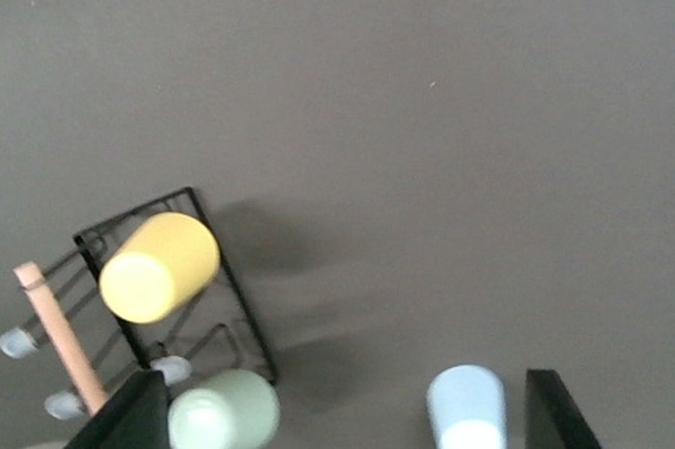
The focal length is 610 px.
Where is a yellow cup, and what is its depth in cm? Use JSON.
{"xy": [168, 261], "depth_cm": 47.4}
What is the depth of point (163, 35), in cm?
56.7
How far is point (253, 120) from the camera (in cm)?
58.4
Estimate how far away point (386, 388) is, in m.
0.65
